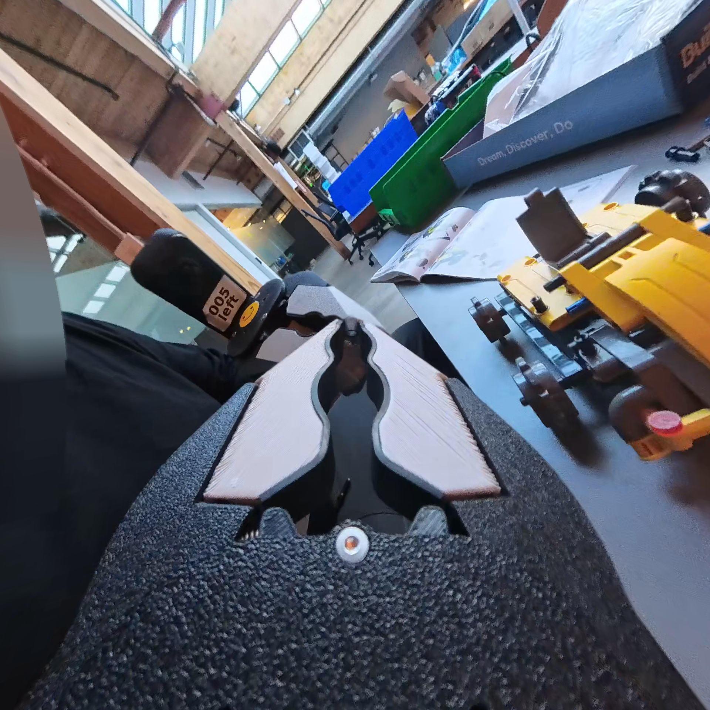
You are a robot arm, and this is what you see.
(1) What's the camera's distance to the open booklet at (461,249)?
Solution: About 13.9 inches.
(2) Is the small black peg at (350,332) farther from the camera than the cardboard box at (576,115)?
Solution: Nope.
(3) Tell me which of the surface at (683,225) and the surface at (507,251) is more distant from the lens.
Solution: The surface at (507,251).
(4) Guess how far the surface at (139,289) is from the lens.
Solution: About 143.3 inches.
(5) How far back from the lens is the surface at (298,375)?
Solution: About 3.9 inches.
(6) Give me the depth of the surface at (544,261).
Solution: About 7.1 inches.
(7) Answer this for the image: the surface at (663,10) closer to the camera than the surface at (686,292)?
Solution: Nope.
